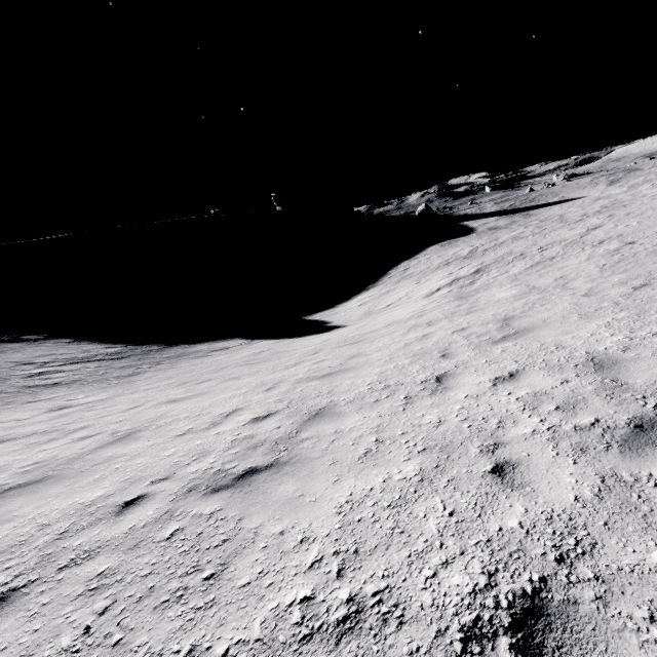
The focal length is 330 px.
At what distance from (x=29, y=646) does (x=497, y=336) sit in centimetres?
790

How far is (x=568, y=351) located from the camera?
522 centimetres

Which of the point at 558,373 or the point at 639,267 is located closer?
the point at 558,373

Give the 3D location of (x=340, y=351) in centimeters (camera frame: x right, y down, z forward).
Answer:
(40, 78, 1106)

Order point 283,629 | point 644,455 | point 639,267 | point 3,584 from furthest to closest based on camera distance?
point 639,267, point 3,584, point 644,455, point 283,629

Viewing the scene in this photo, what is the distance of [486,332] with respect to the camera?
783 centimetres

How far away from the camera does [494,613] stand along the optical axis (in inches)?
71.5

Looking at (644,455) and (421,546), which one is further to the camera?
(644,455)

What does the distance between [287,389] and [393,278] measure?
2613cm

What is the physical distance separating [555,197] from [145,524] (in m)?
66.5

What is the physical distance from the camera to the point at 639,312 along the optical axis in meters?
6.10

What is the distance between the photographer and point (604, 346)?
502cm

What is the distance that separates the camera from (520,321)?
7836 millimetres

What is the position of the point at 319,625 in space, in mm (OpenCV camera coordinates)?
(-53, 1813, 2004)

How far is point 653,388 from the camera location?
3.53 meters

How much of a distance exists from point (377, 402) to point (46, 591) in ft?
13.9

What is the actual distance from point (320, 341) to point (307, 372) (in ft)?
20.3

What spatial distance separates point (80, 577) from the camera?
9.48 feet

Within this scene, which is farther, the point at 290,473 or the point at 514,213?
the point at 514,213

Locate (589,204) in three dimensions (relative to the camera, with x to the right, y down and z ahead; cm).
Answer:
(2977, -1410, 3744)

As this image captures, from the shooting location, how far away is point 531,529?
2.26 m

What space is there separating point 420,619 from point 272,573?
1162 mm

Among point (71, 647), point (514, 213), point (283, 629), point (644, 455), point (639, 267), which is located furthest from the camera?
point (514, 213)
